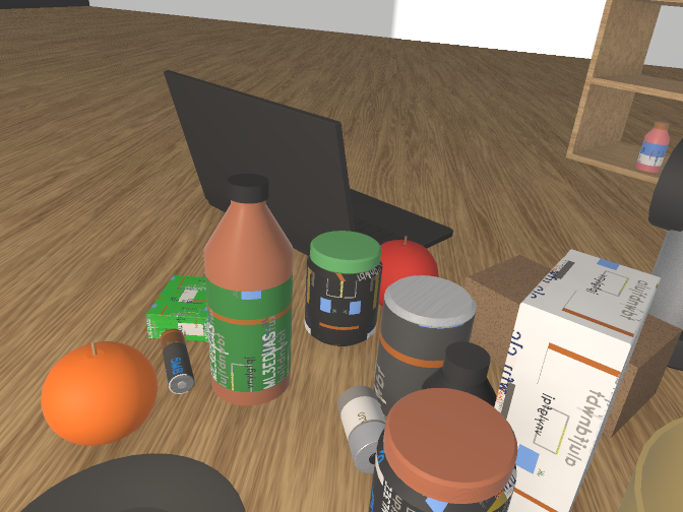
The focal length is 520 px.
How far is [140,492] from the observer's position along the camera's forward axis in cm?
36.3

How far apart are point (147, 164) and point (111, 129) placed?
10.38 inches

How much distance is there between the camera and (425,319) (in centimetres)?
38.6

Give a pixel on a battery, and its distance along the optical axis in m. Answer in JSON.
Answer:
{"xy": [177, 362], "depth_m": 0.466}

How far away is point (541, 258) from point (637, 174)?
1.936 feet

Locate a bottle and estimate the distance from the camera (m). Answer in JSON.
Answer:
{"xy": [249, 298], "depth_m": 0.403}

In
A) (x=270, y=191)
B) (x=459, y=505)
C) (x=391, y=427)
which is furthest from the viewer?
(x=270, y=191)

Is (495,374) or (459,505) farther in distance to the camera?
(495,374)

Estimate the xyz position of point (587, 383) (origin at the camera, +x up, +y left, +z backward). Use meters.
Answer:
(-0.071, -0.136, -0.281)

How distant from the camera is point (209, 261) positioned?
402mm

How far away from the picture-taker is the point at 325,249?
0.50 metres

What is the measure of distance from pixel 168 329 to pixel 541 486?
361mm

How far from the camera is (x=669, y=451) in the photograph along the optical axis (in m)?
0.30

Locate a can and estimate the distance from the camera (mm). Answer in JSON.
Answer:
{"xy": [418, 333], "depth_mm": 390}

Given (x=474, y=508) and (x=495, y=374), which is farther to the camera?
(x=495, y=374)

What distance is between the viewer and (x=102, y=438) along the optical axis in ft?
1.26

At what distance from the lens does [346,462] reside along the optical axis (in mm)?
401

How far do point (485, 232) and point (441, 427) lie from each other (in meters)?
0.57

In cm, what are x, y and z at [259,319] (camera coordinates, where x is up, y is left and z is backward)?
(-4.9, 6.3, -41.4)

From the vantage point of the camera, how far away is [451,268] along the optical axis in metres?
0.70
